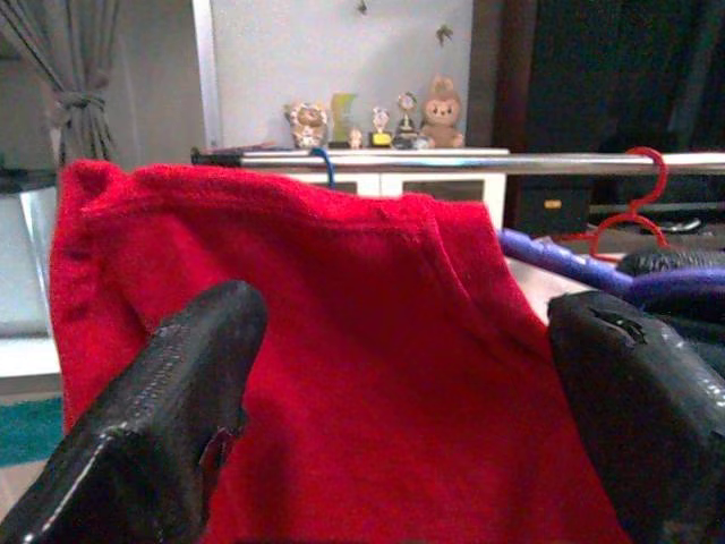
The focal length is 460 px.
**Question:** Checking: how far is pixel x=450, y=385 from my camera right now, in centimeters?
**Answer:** 12

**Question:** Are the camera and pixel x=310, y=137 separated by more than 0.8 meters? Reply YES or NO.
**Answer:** YES.

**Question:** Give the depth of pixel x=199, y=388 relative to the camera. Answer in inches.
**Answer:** 3

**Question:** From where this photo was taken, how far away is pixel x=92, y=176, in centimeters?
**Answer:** 12

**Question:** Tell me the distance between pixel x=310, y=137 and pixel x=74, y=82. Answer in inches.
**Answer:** 25

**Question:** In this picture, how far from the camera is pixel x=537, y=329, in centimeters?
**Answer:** 10

